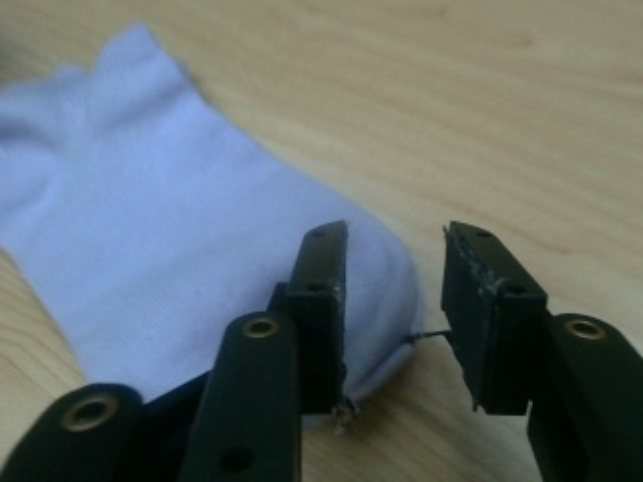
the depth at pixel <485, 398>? ~3.0in
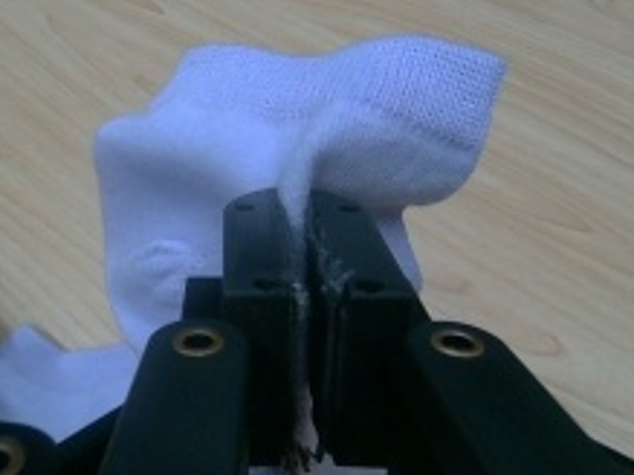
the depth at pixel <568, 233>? ~11.8in
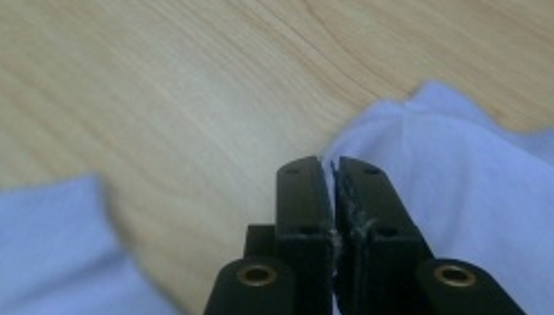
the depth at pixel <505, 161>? ~5.9in
